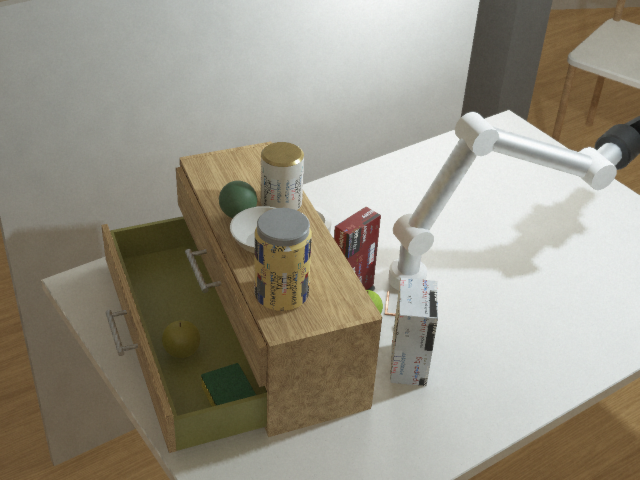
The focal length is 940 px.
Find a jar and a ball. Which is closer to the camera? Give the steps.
Jar: at (282, 259), depth ≈ 139.1 cm
Ball: at (237, 198), depth ≈ 159.5 cm
Comparison: 139.1 < 159.5
Closer to the camera: jar
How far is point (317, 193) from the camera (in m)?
2.065
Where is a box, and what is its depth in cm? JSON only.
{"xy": [360, 243], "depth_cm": 172.0}
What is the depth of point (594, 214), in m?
2.049
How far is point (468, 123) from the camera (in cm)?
167.3
